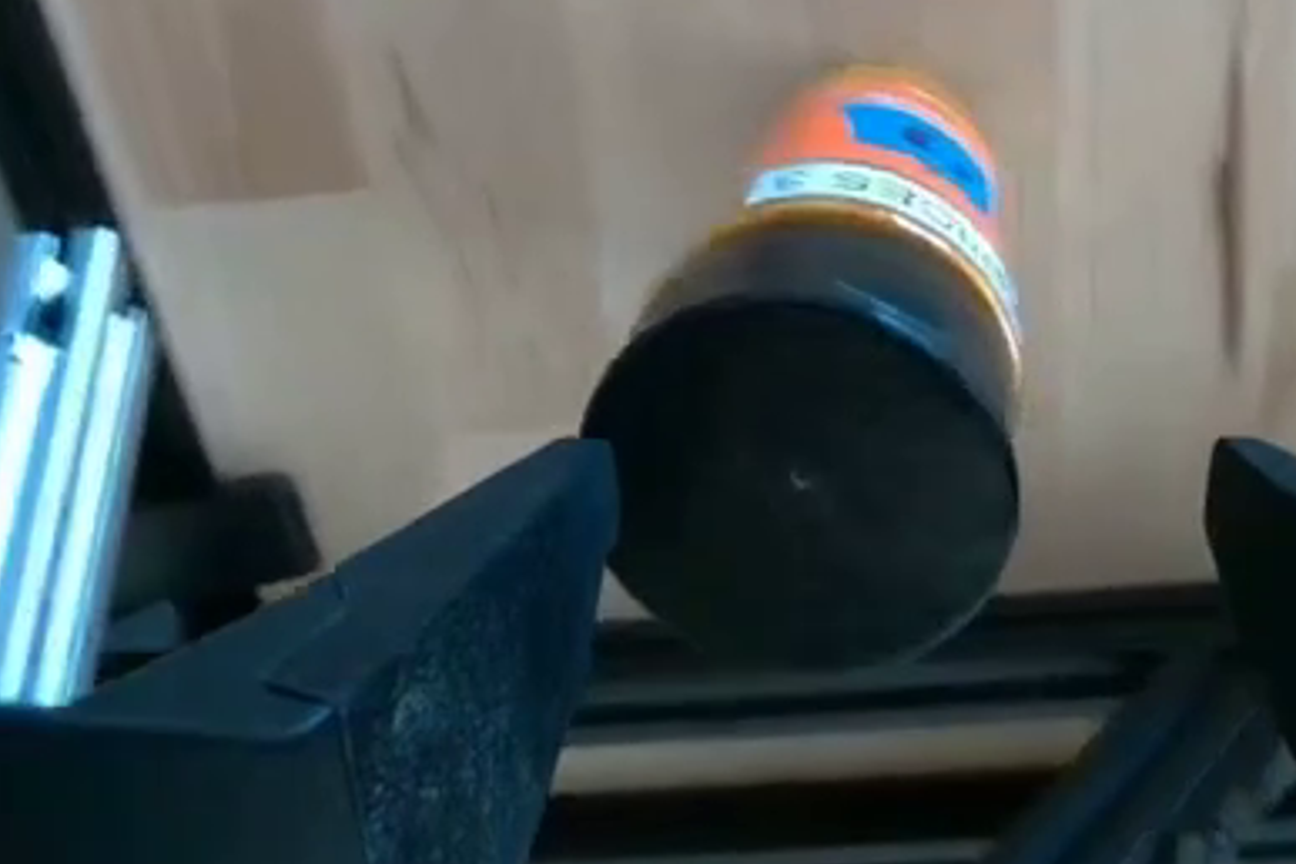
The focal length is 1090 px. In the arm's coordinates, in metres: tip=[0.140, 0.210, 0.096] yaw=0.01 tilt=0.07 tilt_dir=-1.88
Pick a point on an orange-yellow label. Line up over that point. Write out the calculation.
Orange-yellow label: at (875, 145)
Spot straight below the gripper: (916, 483)
Gap right in the image ≈ -0.004 m
Gap up in the image ≈ 0.019 m
Image right, in the arm's axes = (cos(yaw), sin(yaw)) = (cos(0.01), sin(0.01)) = (1.000, 0.010)
Image up, in the arm's axes = (-sin(yaw), cos(yaw)) = (-0.010, 1.000)
Move = gap right × image right + gap up × image up = -0.004 × (1.000, 0.010) + 0.019 × (-0.010, 1.000) = (-0.004, 0.019) m
New position = tip + move = (0.140, 0.210) + (-0.004, 0.019) = (0.136, 0.229) m
Length of the move = √((-0.004)² + 0.019²) = 0.019 m
Lined up to begin with (within 0.02 m)? 0.019 < 0.02, so yes
